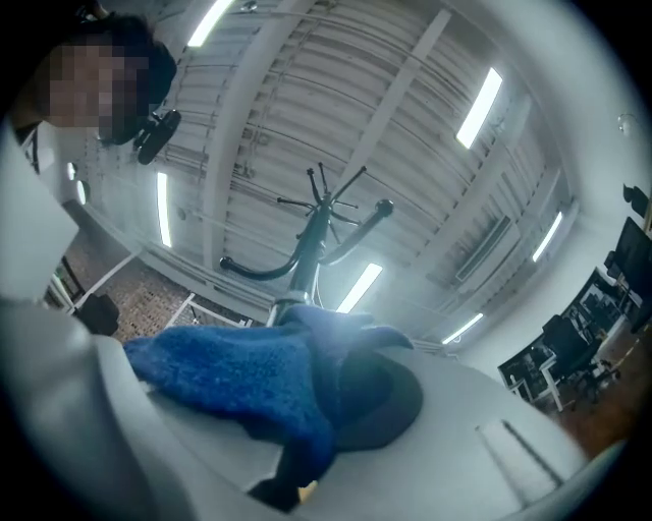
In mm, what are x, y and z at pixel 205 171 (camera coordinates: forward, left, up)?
(1786, 1904, 1302)

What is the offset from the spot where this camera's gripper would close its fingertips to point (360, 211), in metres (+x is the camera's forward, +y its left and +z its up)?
(1.981, -0.436, 0.689)

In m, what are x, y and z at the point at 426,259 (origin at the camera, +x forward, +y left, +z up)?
(2.222, -1.549, -0.060)

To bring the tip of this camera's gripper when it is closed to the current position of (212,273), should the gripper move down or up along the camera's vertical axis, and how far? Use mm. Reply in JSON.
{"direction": "down", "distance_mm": 255}

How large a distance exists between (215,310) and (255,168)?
252.4 cm

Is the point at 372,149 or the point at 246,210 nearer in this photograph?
the point at 372,149

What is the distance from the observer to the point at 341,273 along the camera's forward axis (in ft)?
8.829

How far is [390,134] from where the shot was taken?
1522mm

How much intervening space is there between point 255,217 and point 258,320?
187.7 cm

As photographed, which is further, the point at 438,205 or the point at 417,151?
the point at 438,205

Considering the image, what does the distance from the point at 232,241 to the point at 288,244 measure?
1078 millimetres

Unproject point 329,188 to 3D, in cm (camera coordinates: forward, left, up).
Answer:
(195.5, 0.1, 90.6)

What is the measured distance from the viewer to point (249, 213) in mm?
2181

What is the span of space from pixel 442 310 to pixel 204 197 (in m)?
4.708

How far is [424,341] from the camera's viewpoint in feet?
10.763

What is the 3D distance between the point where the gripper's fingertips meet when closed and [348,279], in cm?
269.7

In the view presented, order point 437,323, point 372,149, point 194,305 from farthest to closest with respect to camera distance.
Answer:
point 437,323 → point 194,305 → point 372,149

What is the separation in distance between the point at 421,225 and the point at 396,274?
3.191ft

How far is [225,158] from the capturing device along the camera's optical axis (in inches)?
60.97

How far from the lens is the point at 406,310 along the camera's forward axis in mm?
3146

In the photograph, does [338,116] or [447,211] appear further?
[447,211]

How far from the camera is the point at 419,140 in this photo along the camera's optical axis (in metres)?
1.515

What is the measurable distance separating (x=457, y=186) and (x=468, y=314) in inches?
123.74

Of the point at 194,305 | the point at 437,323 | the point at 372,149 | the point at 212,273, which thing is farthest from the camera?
the point at 437,323

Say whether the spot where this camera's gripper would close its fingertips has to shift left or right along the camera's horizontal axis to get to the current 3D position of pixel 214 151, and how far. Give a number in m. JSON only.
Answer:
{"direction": "left", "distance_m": 1.405}

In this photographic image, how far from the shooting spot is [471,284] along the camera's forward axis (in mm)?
2285

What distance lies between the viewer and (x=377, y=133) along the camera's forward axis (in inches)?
52.55
